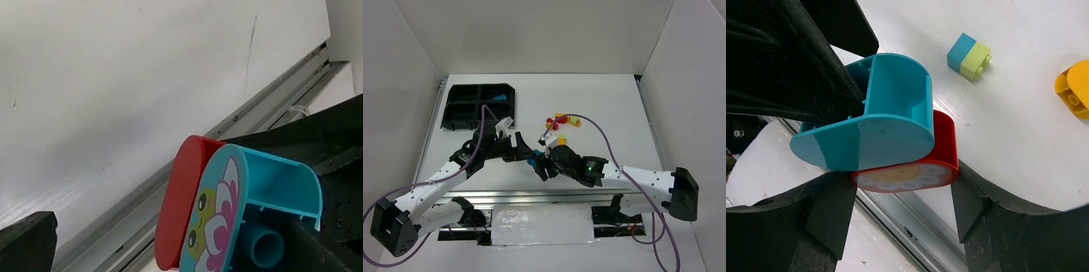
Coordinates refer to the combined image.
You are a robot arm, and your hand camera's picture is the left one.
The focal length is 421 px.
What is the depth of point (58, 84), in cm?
30.7
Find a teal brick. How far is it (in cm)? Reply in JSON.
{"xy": [263, 227], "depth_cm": 14.0}
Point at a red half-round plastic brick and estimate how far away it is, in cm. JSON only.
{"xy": [177, 201], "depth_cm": 19.6}
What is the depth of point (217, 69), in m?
0.452
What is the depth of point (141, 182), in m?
0.377
